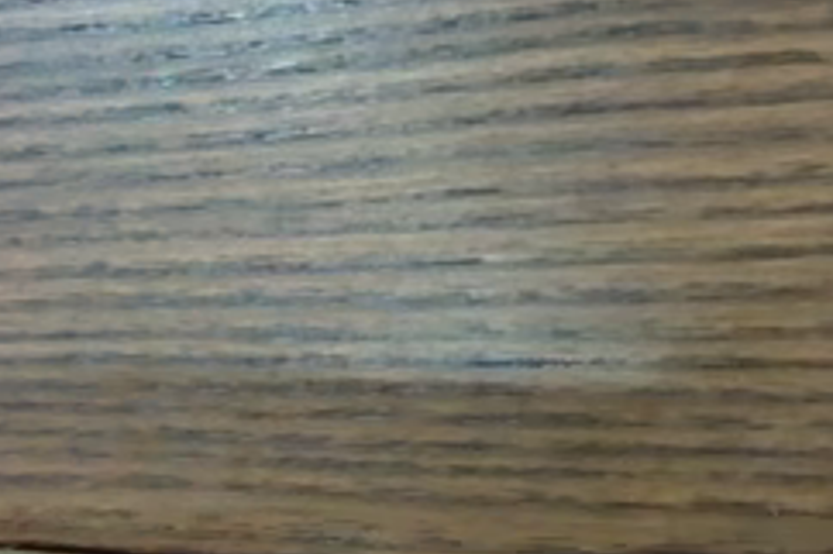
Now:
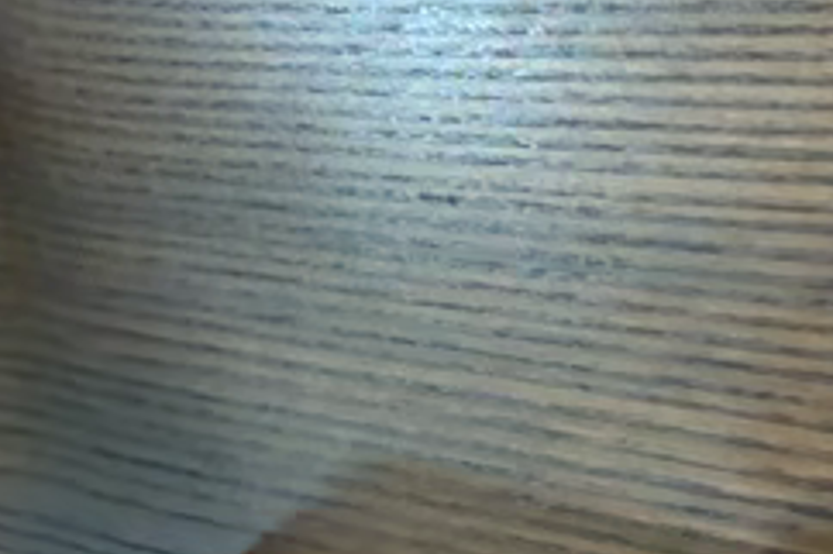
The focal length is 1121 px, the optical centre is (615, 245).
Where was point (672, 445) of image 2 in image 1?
out of view
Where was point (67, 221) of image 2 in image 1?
out of view
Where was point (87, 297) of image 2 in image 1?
out of view
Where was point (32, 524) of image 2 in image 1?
out of view
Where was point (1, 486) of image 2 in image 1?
out of view
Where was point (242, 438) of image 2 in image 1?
out of view
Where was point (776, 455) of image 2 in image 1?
out of view
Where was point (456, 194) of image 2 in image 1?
out of view
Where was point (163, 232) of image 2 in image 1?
out of view
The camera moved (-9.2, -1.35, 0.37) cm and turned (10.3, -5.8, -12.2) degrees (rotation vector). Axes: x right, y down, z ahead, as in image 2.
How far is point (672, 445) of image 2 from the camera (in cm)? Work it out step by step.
Match in image 1: out of view, so can't triangulate
Estimated depth: about 11.5 cm
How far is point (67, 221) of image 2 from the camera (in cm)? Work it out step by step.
Match in image 1: out of view, so can't triangulate
Estimated depth: about 14.0 cm
